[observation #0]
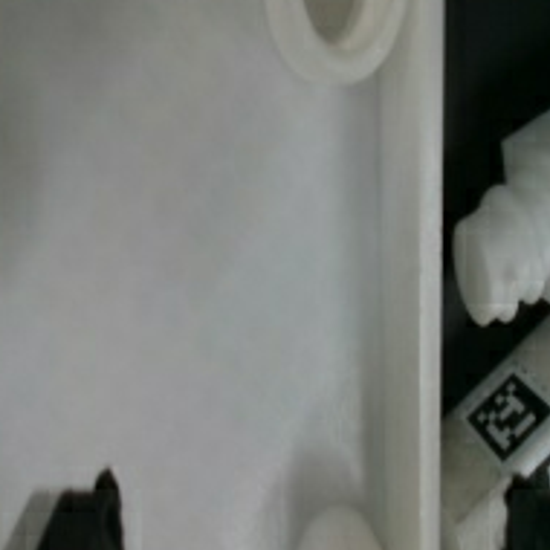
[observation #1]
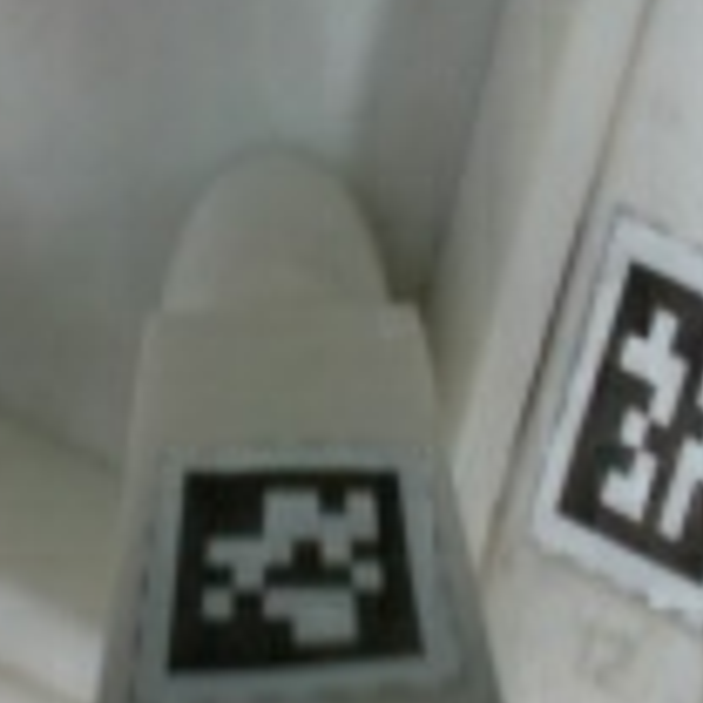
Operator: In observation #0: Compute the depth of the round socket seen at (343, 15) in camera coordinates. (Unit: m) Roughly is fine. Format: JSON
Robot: {"estimate_m": 0.14}
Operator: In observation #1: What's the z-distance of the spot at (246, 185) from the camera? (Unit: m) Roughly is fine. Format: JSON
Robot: {"estimate_m": 0.14}
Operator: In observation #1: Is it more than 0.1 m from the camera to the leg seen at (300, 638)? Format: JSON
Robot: {"estimate": false}
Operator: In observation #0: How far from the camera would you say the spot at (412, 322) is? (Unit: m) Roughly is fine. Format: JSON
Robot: {"estimate_m": 0.14}
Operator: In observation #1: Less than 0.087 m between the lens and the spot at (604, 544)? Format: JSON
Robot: {"estimate": false}
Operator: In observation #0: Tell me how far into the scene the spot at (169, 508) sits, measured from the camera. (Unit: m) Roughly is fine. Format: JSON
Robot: {"estimate_m": 0.15}
